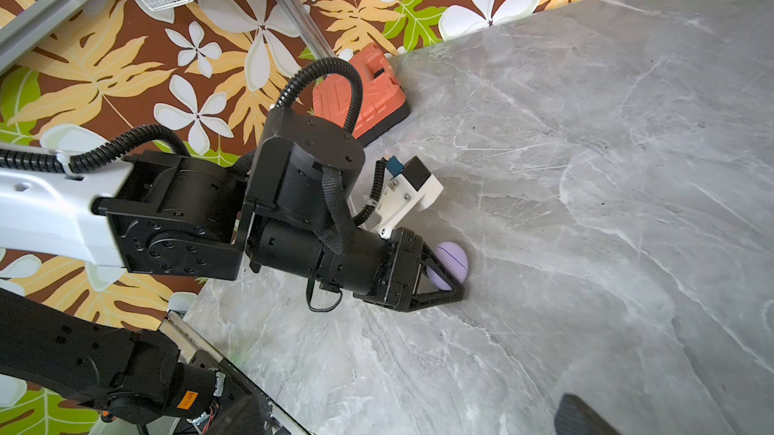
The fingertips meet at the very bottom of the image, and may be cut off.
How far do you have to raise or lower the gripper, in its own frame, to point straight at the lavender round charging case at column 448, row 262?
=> It's 8.2 cm down.
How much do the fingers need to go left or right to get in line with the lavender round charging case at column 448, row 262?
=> Approximately 4.8 cm right.
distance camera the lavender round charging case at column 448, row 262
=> About 33.8 cm.
